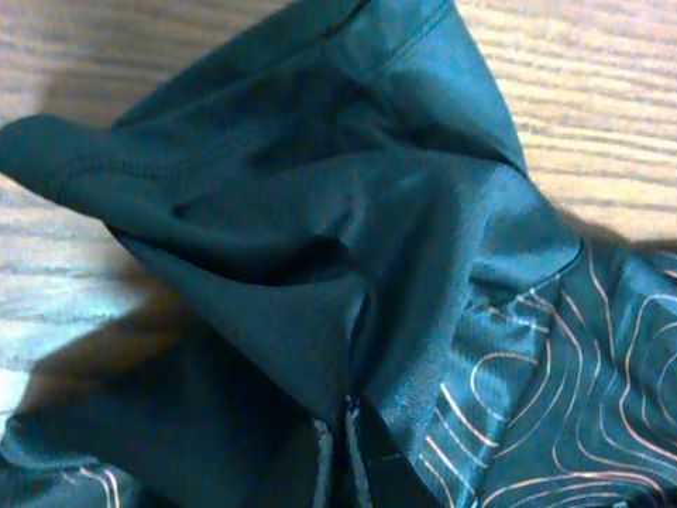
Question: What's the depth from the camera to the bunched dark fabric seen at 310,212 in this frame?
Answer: Estimated at 5.9 in.

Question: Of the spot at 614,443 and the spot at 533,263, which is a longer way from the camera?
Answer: The spot at 614,443 is farther.

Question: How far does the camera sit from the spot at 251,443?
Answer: It's about 5.7 in away.

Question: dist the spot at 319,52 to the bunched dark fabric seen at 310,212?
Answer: That's roughly 2.0 in.

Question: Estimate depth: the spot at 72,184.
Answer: Looks like 5.1 in.

